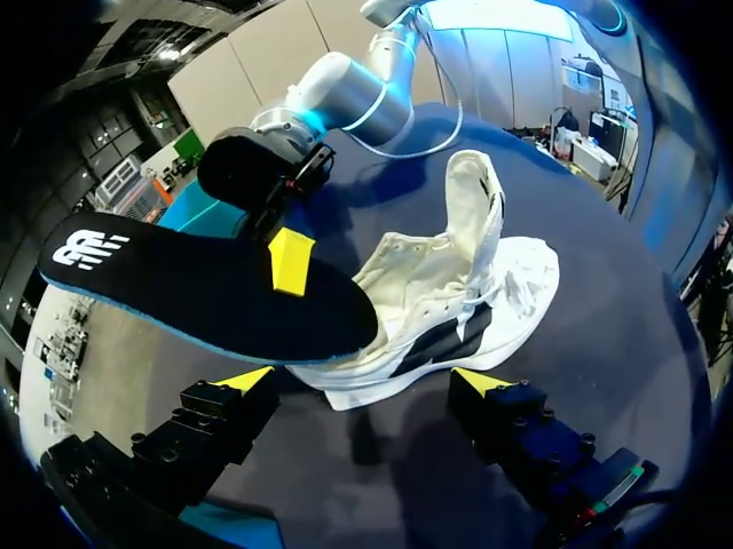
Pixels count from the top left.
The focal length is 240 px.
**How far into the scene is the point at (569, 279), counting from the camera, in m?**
Approximately 0.221 m.

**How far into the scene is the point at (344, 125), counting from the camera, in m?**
Approximately 0.304 m.

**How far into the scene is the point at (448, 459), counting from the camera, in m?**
Approximately 0.164 m.

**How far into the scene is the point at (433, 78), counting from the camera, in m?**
Approximately 1.437 m.

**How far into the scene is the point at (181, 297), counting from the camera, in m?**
Approximately 0.092 m.

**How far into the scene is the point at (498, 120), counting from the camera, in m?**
Approximately 1.757 m.

